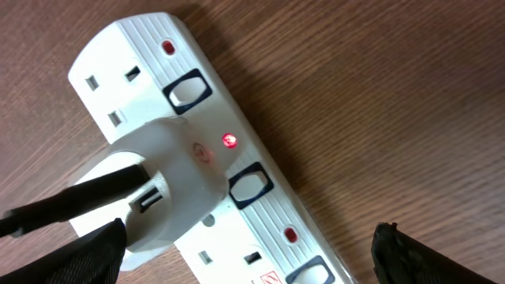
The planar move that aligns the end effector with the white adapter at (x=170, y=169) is 2.8 cm left and 2.4 cm up.
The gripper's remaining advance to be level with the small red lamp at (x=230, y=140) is 4.0 cm.
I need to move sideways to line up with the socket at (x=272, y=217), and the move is 1.1 cm right.
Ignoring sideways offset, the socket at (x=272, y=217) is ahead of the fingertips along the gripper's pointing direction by 2.4 cm.
